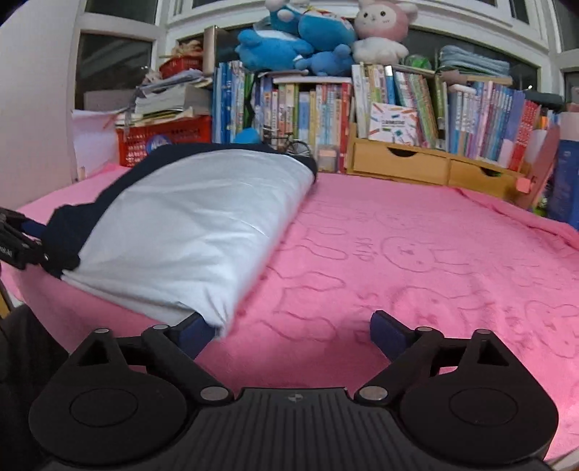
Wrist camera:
Prompt: Does the camera see the pink towel near <415, 253> at a greater distance than the spot at pixel <296, 276>? Reply YES or NO.
Response: YES

Prompt: Report the depth value at the spot at pixel <355, 342>. I need it in m.
Response: 0.142 m

Prompt: What depth would a depth sensor at the camera report for the spot at pixel <165, 299>? I need it in m.
Response: 0.136 m

Prompt: Taking depth into account, what's the distance between the pink towel near <415, 253> and the spot at pixel <460, 180>? I need it in m.
Response: 0.427 m

Prompt: Camera-to-spot at pixel <374, 59> range? I need it in m.
Response: 0.532 m

Prompt: Roughly how far is the spot at pixel <355, 342> from the spot at pixel <374, 59> in the actual scene? I need it in m.
Response: 0.674 m

Prompt: Say how far the spot at pixel <296, 276> is from the spot at pixel <280, 295>. I need it in m.
Response: 0.026 m

